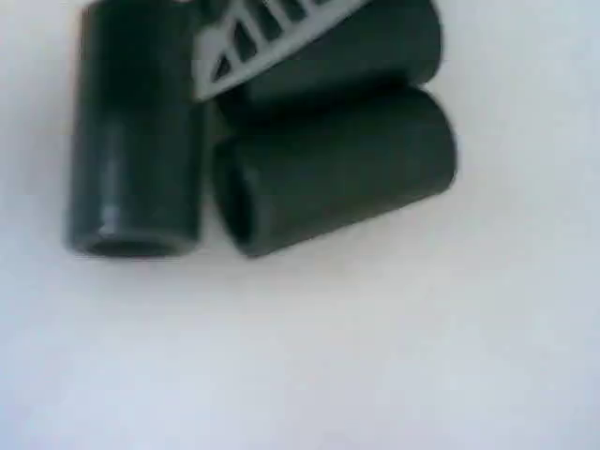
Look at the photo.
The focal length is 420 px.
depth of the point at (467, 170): 14.7 centimetres.
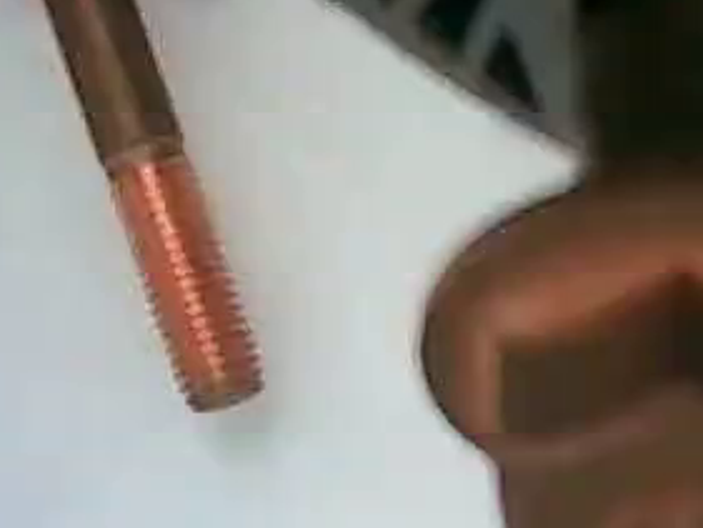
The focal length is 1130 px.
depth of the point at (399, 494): 26.8 centimetres.
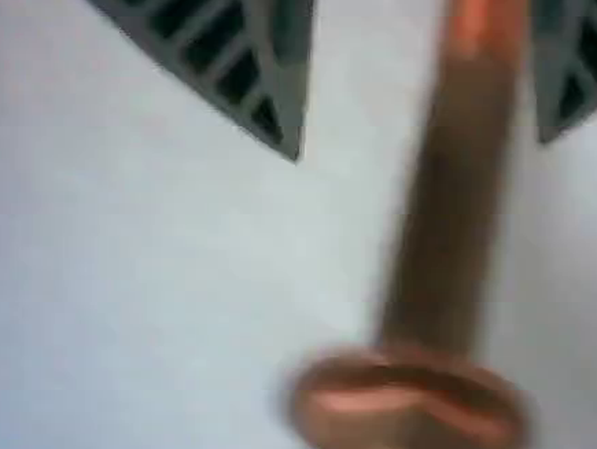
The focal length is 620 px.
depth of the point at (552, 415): 17.4 centimetres.
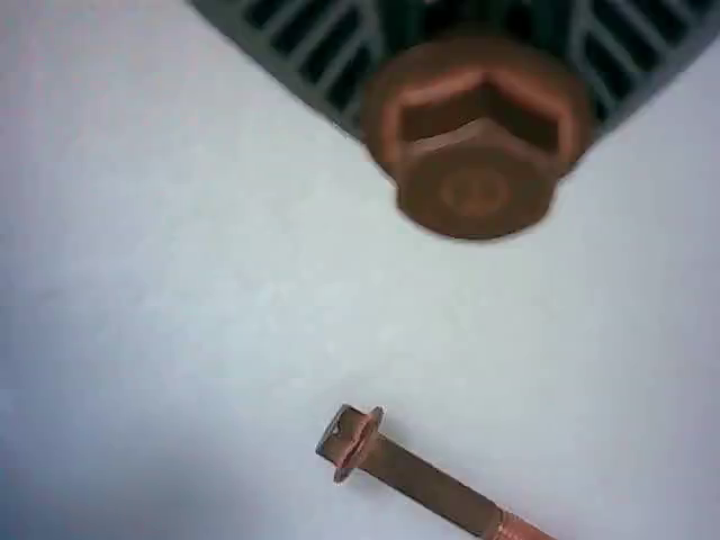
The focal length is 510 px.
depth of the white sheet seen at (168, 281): 29.9 centimetres.
